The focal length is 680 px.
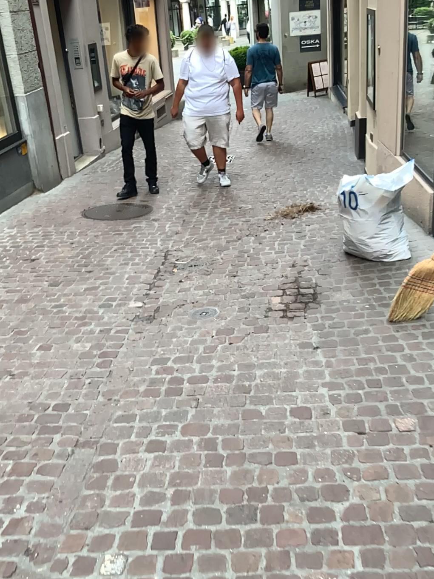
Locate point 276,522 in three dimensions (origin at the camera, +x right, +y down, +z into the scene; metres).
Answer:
(0.20, 0.78, 2.29)

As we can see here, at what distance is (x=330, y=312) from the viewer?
3.95 m

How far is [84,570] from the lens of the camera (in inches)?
85.3

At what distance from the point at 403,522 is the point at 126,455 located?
3.66ft

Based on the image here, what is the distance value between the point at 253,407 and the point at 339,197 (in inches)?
82.5

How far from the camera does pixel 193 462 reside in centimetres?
267

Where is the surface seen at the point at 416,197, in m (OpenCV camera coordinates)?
(1.35, -0.62, 4.59)

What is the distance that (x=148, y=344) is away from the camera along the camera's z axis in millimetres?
3769

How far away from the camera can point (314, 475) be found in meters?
2.52

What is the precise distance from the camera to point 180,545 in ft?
7.33

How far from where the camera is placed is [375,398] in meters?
2.99

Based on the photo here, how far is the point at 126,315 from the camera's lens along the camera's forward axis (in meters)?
4.19

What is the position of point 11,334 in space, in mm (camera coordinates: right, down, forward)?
(-1210, 267, 4037)

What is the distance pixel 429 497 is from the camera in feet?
7.68

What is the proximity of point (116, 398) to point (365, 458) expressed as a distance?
1221 mm
